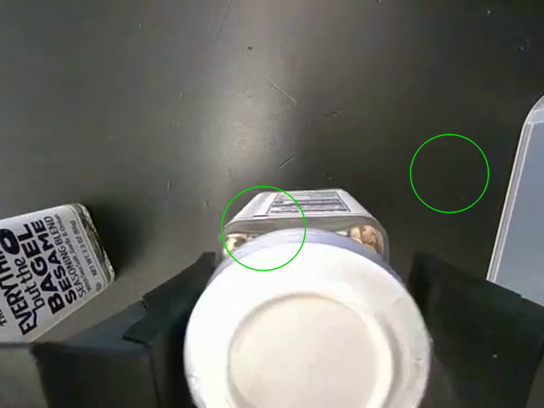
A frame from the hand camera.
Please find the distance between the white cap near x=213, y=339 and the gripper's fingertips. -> It measures 0.048 meters.
